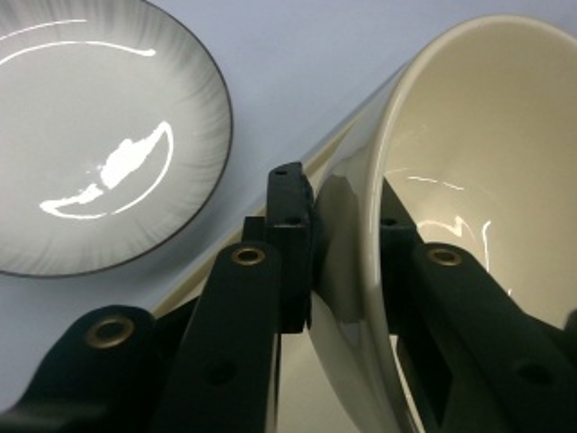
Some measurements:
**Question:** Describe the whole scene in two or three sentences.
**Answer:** A black gripper with brass-coloured fittings is pinching the rim of a glossy cream bowl on the right. A shiny grey plate with a dark rim lies at the upper left on a pale surface. Another cream-coloured item is partly visible beneath the bowl and gripper.

**Question:** Distance of the plate at <56, 136> from camera < 0.4m?
**Answer:** Yes.

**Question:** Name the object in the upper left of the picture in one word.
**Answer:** Plate

**Question:** In terms of depth, which comes first from the camera: the spot at pixel <352, 168> or the spot at pixel <161, 110>? Reply in plain English.
**Answer:** The spot at pixel <352, 168>.

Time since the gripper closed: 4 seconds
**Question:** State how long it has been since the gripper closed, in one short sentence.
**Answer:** The gripper closed 4 seconds ago.

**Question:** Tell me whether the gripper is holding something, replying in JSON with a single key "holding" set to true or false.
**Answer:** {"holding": true}

**Question:** Tell me the distance from the viewpoint to the spot at pixel <523, 163>. Reply in plain English.
**Answer:** It's about 0.161m away.

**Question:** Let me know the depth of the spot at pixel <67, 110>. Reply in plain English.
**Answer:** Roughly 0.242m from the viewpoint.

